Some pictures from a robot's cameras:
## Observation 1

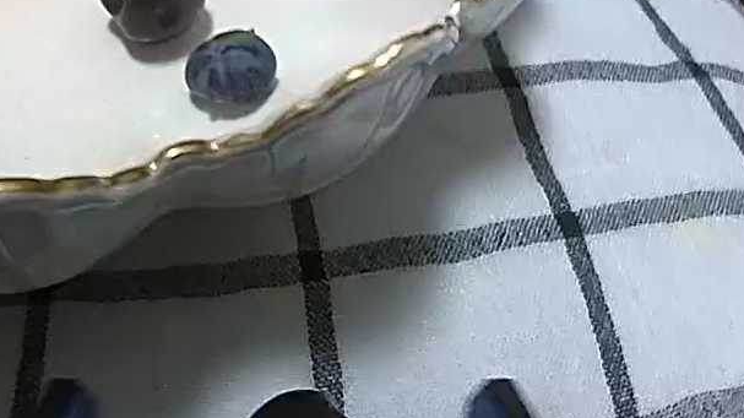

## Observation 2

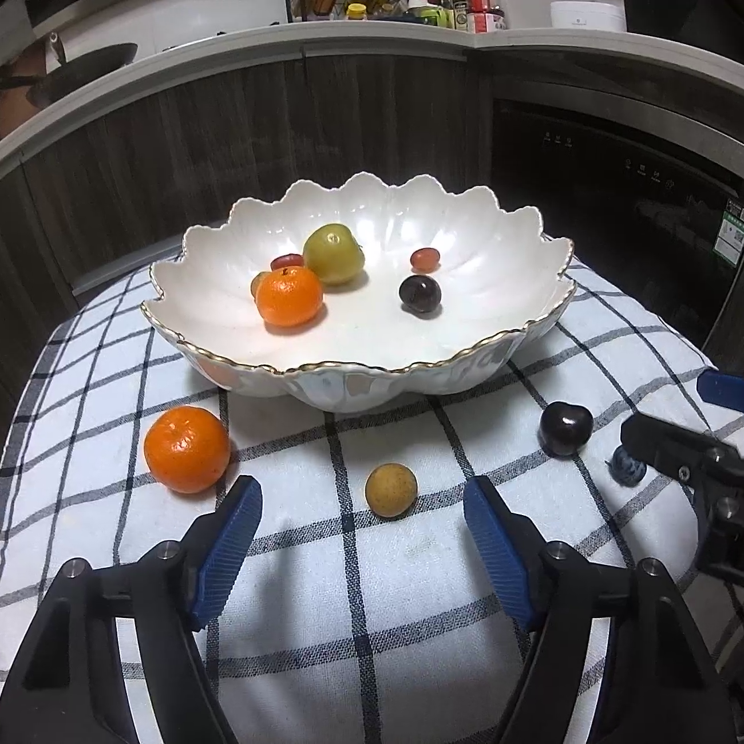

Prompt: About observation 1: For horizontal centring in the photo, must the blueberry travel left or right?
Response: right

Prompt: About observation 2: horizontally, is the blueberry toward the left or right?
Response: right

